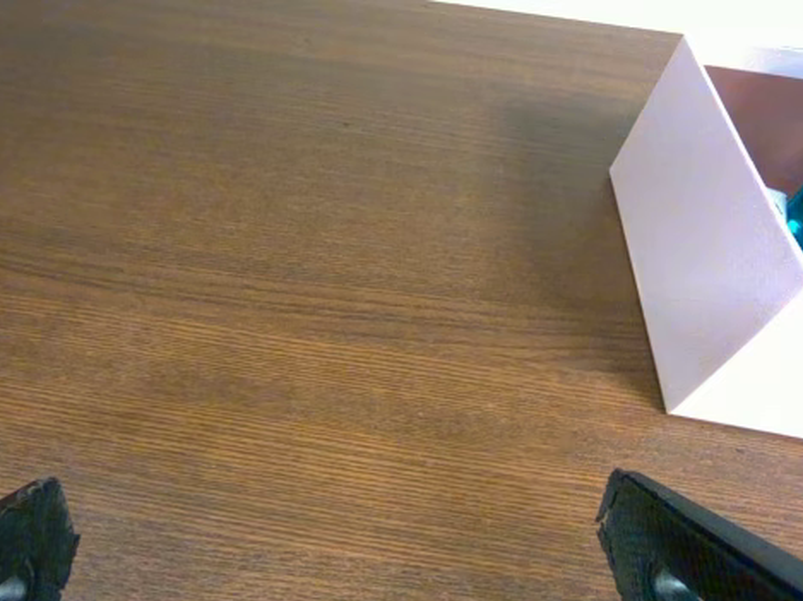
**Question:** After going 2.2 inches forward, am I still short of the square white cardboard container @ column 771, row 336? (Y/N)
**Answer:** Y

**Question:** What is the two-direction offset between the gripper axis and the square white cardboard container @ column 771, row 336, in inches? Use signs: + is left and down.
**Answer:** (-6.3, 1.1)

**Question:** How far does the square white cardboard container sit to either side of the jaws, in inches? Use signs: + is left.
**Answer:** -6.3

